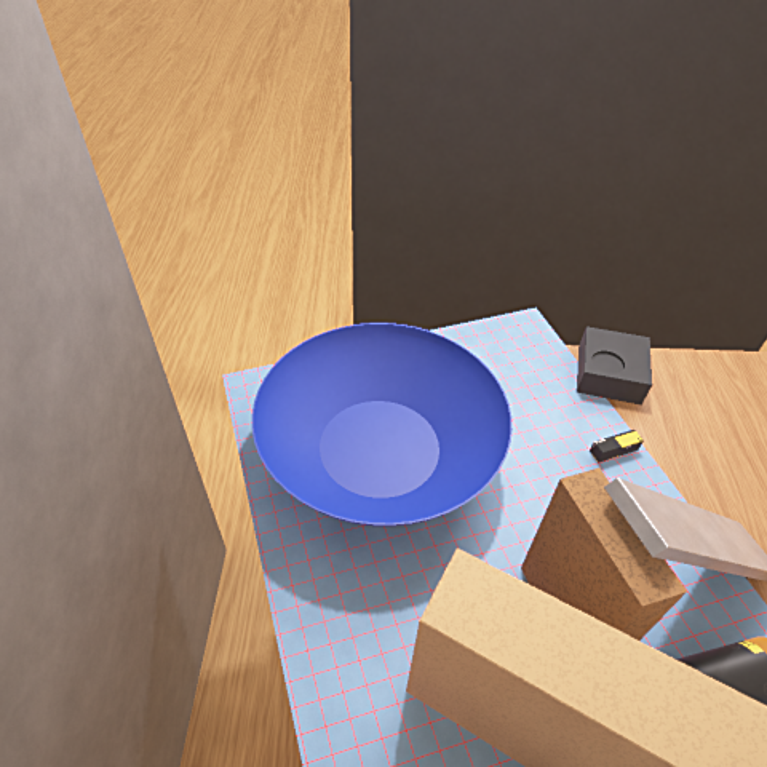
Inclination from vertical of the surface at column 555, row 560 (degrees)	0
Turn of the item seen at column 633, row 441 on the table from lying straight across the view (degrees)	21
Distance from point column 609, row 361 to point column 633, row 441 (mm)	107
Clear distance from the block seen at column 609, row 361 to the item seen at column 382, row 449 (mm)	123
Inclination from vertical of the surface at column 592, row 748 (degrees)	0
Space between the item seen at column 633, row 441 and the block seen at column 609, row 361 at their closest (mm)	55
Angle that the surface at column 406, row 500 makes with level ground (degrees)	34
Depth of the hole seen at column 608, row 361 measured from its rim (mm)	5
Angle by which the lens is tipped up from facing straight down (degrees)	42
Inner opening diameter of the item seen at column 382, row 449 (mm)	255
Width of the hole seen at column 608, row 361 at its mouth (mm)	36
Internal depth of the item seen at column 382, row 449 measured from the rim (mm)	62
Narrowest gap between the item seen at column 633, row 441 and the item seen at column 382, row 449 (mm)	108
